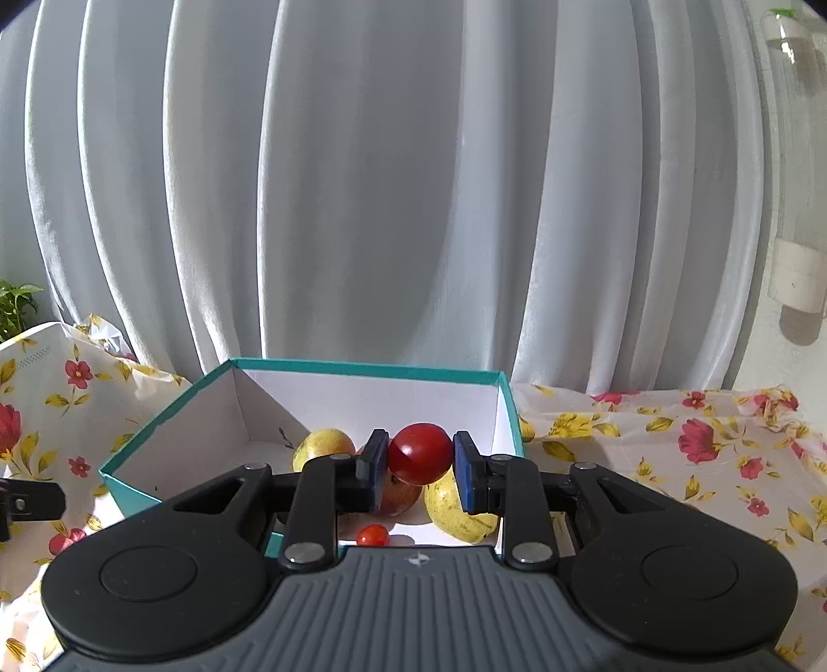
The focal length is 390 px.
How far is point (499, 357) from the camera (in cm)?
52.3
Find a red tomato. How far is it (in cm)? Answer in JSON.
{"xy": [420, 453], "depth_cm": 12.8}
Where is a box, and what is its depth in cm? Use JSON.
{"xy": [251, 409], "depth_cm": 40.4}
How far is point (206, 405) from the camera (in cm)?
34.2
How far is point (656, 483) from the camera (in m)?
0.335
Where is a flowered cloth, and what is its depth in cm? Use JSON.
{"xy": [739, 456], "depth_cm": 34.3}
